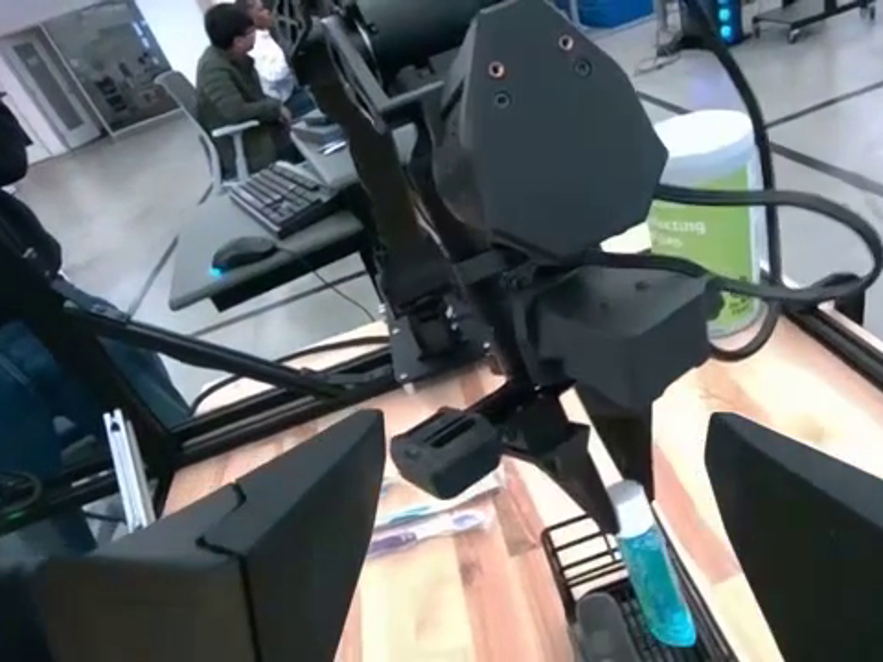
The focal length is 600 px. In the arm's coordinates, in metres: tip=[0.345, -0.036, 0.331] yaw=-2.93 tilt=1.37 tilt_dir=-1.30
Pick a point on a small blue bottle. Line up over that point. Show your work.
Small blue bottle: at (639, 539)
Spot straight below the gripper: below the picture
Gap right in the picture ≈ 0.013 m
Gap up in the picture ≈ 0.115 m
Picture right, in the arm's axes = (cos(yaw), sin(yaw)) = (cos(-2.93), sin(-2.93)) = (-0.978, -0.210)
Picture up, in the arm's axes = (-sin(yaw), cos(yaw)) = (0.210, -0.978)
Move = gap right × picture right + gap up × picture up = 0.013 × (-0.978, -0.210) + 0.115 × (0.210, -0.978) = (0.011, -0.115) m
Goal = tip + move = (0.345, -0.036) + (0.011, -0.115) = (0.356, -0.151) m
Distance to move = √(0.011² + (-0.115)²) = 0.116 m
Lined up before the move (within 0.02 m)? 0.116 ≥ 0.02, so no
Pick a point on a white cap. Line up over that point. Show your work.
White cap: at (630, 502)
Spot straight below the gripper: below the picture
Gap right in the picture ≈ 0.013 m
Gap up in the picture ≈ 0.124 m
Picture right, in the arm's axes = (cos(yaw), sin(yaw)) = (cos(-2.93), sin(-2.93)) = (-0.978, -0.210)
Picture up, in the arm's axes = (-sin(yaw), cos(yaw)) = (0.210, -0.978)
Move = gap right × picture right + gap up × picture up = 0.013 × (-0.978, -0.210) + 0.124 × (0.210, -0.978) = (0.013, -0.124) m
Goal = tip + move = (0.345, -0.036) + (0.013, -0.124) = (0.358, -0.160) m
Distance to move = √(0.013² + (-0.124)²) = 0.125 m
Lined up before the move (within 0.02 m)? 0.125 ≥ 0.02, so no
